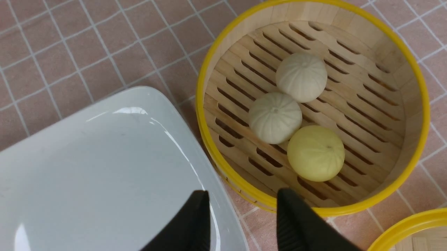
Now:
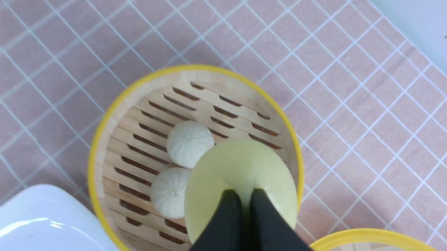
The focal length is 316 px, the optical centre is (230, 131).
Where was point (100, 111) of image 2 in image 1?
[211, 37]
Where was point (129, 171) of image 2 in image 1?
[230, 93]
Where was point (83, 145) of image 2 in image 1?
[189, 65]
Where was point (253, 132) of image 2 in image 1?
[369, 84]
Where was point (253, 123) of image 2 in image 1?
[369, 74]
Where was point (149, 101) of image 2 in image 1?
[263, 33]
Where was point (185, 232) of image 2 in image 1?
[275, 165]
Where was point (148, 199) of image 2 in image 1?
[245, 124]
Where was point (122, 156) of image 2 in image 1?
[226, 78]
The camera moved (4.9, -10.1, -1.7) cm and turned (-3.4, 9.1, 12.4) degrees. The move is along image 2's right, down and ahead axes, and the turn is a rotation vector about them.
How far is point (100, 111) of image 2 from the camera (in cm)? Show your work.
In image 1: (211, 37)
Lens distortion: small
Without the rotation = (211, 37) rotated by (3.4, -9.1, -12.4) degrees = (136, 26)
Parallax in y = 26 − 111 = -85 px
Pixels from centre = 26 − 131 = -105 px
Depth = (focal length × move down − pixels from centre × move ahead) / parallax = (316 × (-10.1) − (-105) × (-1.7)) / (-85) = (-3191.6 − 178.5) / (-85) = -3370.1 / (-85) = 39.6 cm
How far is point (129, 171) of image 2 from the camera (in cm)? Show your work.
In image 1: (230, 93)
Lens distortion: small
Without the rotation = (230, 93) rotated by (3.4, -9.1, -12.4) degrees = (169, 80)
Parallax in y = 80 − 171 = -91 px
Pixels from centre = 80 − 131 = -51 px
Depth = (focal length × move down − pixels from centre × move ahead) / parallax = (316 × (-10.1) − (-51) × (-1.7)) / (-91) = (-3191.6 − 86.7) / (-91) = -3278.3 / (-91) = 36.0 cm
